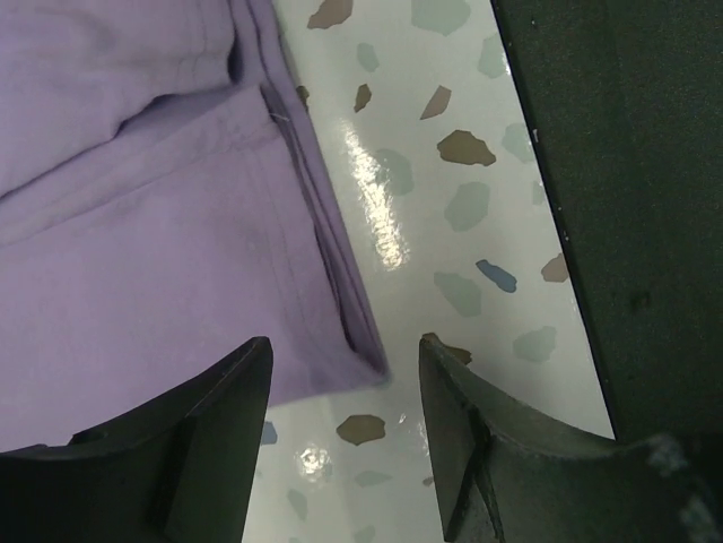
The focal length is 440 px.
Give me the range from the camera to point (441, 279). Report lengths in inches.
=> Its depth is about 6.4 in.
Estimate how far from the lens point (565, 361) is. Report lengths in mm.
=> That's 151 mm.
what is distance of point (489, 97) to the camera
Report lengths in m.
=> Its depth is about 0.152 m.
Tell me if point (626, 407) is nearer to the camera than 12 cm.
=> no
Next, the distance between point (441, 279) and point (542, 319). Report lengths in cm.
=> About 3.8 cm.
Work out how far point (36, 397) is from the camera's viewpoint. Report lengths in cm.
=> About 22.4 cm.
